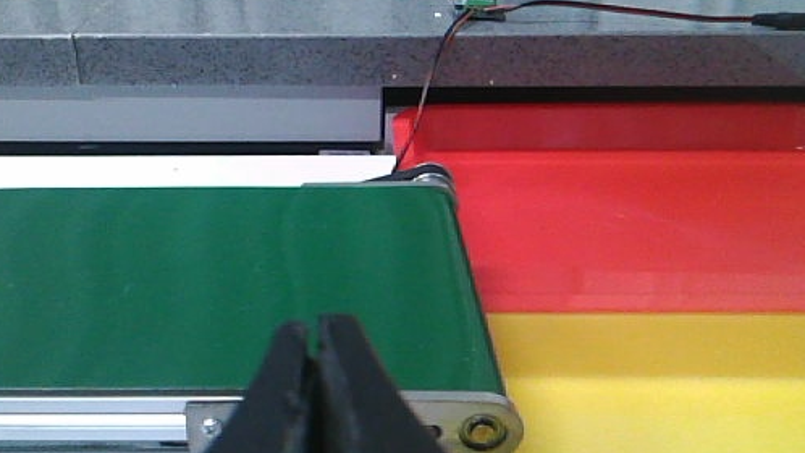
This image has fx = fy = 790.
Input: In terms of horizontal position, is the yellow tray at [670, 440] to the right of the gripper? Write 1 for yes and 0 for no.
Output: 1
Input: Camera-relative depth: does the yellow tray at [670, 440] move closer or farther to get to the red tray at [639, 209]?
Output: farther
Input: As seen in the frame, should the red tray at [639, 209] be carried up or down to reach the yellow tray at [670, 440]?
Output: down
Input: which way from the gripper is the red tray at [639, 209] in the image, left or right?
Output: right
